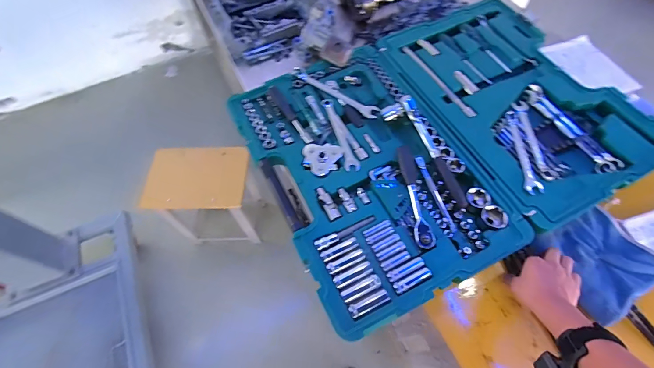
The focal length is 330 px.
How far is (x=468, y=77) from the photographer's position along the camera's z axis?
0.73 metres

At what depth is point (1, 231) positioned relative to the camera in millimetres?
1110

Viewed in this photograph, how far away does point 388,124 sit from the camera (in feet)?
2.21

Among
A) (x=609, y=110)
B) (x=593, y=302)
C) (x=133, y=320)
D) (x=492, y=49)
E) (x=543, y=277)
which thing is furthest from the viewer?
(x=133, y=320)

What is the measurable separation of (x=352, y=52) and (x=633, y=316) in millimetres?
720

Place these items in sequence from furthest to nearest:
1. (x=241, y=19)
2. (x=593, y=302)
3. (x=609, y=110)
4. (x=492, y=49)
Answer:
1. (x=241, y=19)
2. (x=492, y=49)
3. (x=609, y=110)
4. (x=593, y=302)

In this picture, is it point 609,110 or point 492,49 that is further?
point 492,49

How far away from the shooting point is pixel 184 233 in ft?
4.44

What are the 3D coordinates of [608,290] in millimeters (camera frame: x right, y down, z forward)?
(469, 178, 545)

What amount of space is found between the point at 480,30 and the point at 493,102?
9.01 inches

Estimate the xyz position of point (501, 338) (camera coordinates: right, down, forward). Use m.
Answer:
(0.287, 0.255, 0.540)

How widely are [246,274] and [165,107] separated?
4.050 ft

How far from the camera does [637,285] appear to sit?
21.16 inches

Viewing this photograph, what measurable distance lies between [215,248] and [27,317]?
2.149 ft

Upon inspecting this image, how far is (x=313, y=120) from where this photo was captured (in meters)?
0.68

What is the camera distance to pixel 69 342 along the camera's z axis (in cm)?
117.5

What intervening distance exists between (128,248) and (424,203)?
3.799ft

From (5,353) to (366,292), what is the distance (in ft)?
4.38

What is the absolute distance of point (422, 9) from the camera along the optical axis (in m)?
0.87

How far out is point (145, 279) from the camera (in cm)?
124.2

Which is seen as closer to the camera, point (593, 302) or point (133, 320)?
point (593, 302)

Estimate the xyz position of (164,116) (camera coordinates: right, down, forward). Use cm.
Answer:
(-100.8, -42.0, 203.2)
